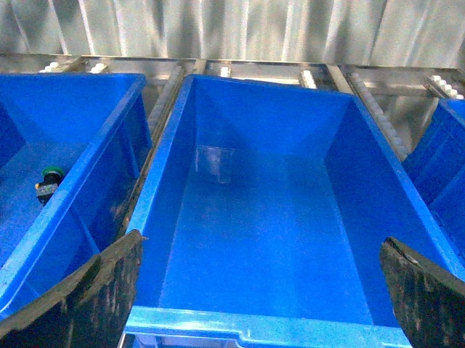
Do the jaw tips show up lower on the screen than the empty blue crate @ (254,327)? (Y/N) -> N
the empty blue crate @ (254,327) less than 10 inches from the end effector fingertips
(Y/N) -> Y
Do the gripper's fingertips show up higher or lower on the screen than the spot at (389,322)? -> higher
